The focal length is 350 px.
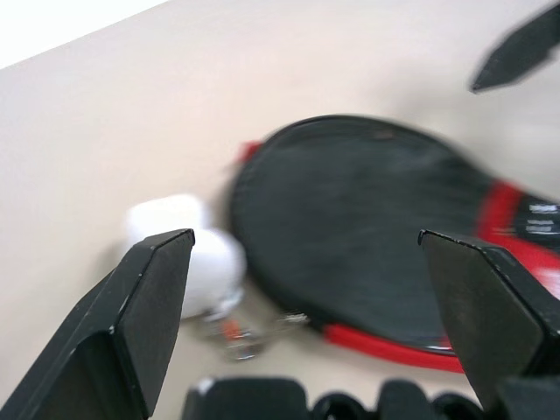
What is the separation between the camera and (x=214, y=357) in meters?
0.162

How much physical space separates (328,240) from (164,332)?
134mm

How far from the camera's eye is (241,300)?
180 mm

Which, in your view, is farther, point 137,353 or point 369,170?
point 369,170

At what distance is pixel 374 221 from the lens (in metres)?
0.210

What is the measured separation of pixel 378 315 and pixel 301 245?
0.181 ft

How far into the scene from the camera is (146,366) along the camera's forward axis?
0.067 m

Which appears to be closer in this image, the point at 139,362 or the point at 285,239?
the point at 139,362

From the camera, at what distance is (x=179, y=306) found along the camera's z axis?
0.299ft

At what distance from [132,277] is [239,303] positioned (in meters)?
0.117

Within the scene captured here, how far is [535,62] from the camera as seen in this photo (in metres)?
0.186

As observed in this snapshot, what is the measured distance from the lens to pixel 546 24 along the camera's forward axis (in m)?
0.175

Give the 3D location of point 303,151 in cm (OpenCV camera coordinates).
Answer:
(1.6, -4.3, 24.8)

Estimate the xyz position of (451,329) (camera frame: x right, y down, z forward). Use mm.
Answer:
(42, 29, 86)

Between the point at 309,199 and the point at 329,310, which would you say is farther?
the point at 309,199

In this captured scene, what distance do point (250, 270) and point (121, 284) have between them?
0.122 m

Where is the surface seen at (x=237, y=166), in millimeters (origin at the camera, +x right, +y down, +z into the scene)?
(-31, -33, 252)

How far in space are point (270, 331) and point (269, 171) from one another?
0.348 ft

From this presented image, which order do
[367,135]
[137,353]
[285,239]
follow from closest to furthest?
1. [137,353]
2. [285,239]
3. [367,135]

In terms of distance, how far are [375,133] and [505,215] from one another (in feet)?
0.357

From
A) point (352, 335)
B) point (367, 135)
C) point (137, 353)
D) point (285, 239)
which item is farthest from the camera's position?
point (367, 135)

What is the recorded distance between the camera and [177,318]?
0.287 ft

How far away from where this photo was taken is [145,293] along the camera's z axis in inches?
2.68
